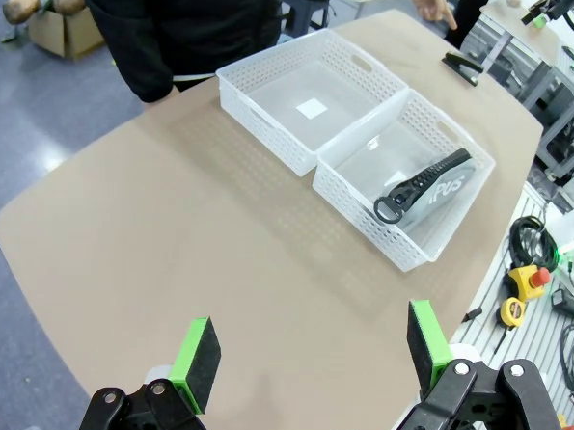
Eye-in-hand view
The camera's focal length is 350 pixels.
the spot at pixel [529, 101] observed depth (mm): 1931
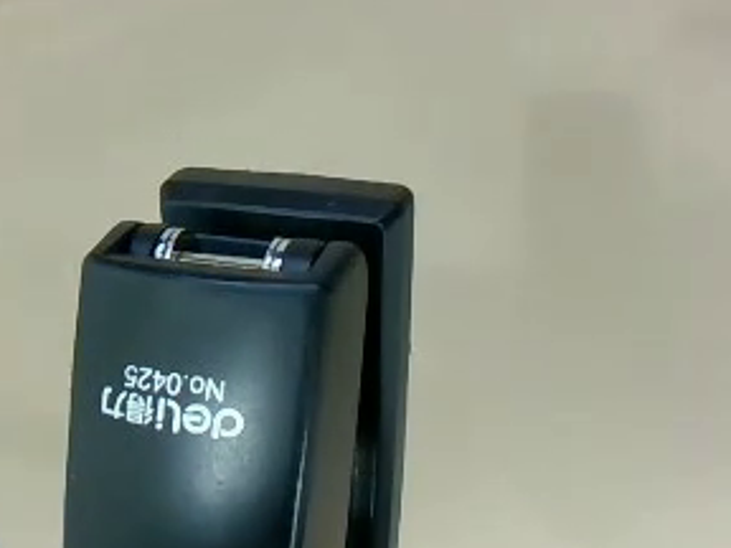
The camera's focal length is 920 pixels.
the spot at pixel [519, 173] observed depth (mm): 314
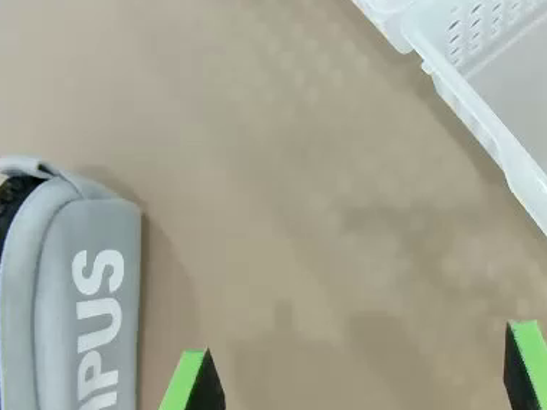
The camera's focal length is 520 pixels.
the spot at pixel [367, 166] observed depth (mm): 248
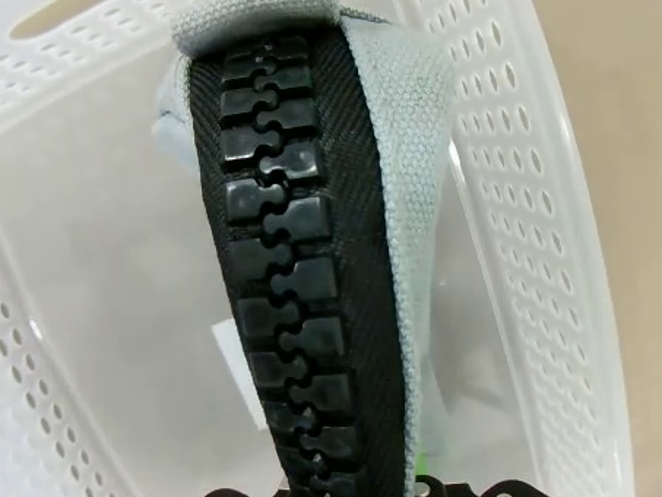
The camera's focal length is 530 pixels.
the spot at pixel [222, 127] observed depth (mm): 66
